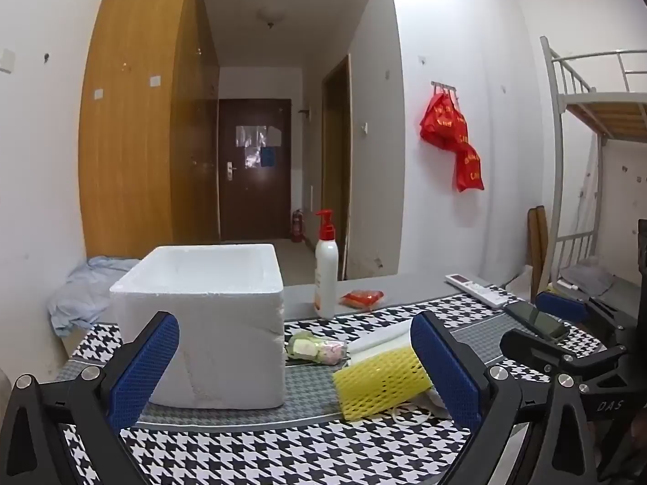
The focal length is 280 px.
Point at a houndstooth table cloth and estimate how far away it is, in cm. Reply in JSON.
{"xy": [274, 461], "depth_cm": 21.0}
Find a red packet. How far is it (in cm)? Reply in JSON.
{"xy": [363, 298], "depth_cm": 54.5}
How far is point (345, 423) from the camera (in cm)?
26.2
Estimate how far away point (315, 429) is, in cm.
25.6
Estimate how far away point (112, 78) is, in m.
1.159
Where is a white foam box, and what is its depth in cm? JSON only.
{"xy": [206, 324], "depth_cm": 25.0}
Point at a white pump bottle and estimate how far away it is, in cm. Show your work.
Location: (326, 274)
Endpoints: (325, 318), (327, 209)
Apparent size = sqrt((327 - 325)^2 + (318 - 209)^2) = 109 px
Actual size: about 20.1 cm
Distance = focal length * actual size / apparent size = 280 * 20.1 / 109 = 51.6 cm
